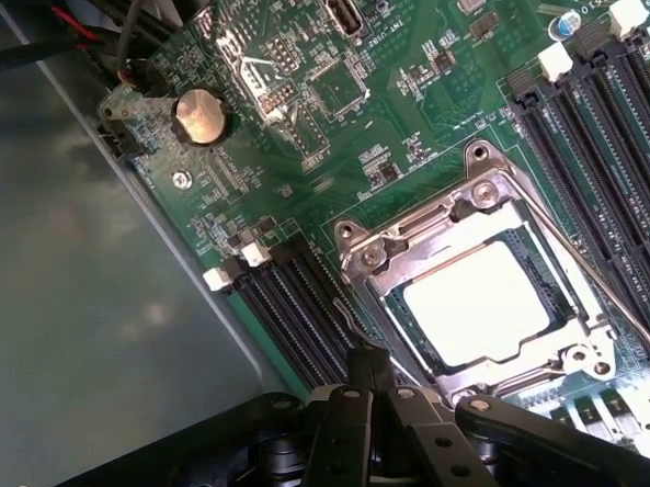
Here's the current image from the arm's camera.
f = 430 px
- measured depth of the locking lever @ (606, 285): 14.7 cm
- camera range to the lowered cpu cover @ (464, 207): 15.0 cm
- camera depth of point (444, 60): 14.0 cm
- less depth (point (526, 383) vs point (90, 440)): point (90, 440)
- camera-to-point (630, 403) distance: 16.2 cm
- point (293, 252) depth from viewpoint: 15.6 cm
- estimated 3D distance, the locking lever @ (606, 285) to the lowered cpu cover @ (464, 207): 5.6 cm
